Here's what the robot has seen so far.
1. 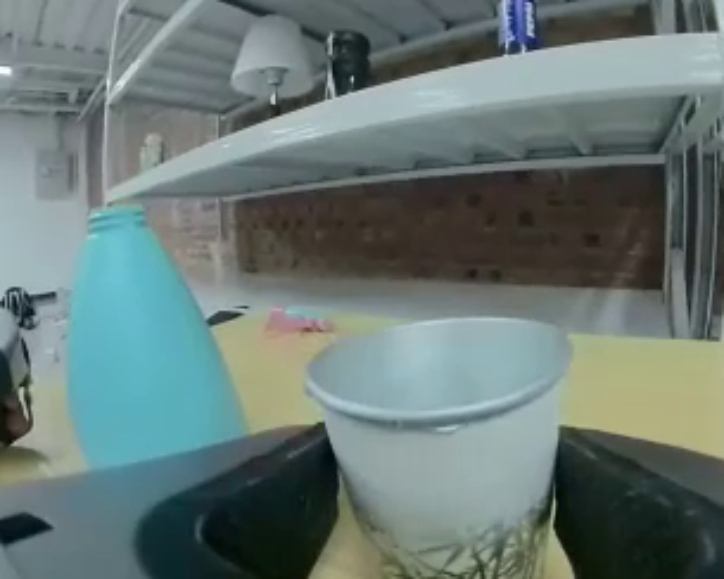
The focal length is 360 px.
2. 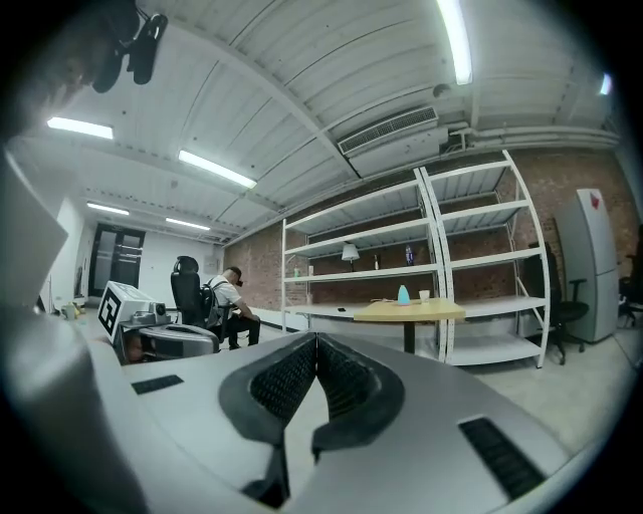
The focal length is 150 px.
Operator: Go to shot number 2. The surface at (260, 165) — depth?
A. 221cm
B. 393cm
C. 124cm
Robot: A
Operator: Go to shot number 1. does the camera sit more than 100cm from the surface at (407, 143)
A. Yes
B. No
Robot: B
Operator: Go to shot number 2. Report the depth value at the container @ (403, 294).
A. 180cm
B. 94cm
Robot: B
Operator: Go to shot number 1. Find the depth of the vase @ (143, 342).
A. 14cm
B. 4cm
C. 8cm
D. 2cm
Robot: A
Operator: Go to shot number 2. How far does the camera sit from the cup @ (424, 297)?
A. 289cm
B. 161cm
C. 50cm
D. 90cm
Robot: D
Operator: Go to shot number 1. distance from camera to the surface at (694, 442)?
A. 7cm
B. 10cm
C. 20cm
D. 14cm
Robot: D
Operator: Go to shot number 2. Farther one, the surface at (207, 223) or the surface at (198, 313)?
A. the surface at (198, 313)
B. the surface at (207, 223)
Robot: B
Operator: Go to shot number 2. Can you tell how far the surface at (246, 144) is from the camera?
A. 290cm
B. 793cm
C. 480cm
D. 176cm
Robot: D
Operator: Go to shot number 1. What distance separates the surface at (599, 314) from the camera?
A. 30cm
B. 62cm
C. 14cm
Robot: B
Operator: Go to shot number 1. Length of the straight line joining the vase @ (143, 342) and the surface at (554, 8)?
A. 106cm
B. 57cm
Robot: A
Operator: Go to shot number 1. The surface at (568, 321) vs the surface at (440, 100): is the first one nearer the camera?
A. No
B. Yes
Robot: A
